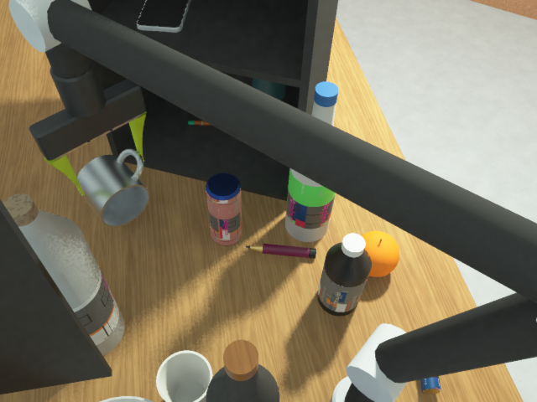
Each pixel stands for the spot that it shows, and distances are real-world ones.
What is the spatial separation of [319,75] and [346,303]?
35.5 cm

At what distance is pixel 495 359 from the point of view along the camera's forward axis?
370 mm

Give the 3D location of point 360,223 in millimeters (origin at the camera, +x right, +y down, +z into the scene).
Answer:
(162, 39, 881)

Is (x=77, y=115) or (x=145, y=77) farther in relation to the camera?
(x=77, y=115)

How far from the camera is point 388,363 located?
49.4 cm

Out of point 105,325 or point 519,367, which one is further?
point 519,367

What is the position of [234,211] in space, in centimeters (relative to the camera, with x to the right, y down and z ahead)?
(-5.3, 1.6, 77.3)

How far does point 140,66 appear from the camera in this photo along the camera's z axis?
0.45 m

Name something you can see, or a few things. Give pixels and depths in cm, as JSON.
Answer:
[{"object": "marker", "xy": [284, 250], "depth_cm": 82.4}, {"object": "can", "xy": [224, 208], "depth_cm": 75.8}]

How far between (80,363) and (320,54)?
0.52m

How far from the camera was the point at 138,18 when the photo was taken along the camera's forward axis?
77.0 cm

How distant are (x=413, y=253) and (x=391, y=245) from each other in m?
0.09

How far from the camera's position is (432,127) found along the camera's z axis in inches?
76.88

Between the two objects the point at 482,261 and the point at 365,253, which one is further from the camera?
the point at 365,253

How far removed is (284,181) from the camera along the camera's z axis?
91.9 cm

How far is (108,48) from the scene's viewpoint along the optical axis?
18.63 inches

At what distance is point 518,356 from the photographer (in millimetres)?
351

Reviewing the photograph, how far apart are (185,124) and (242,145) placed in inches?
5.06
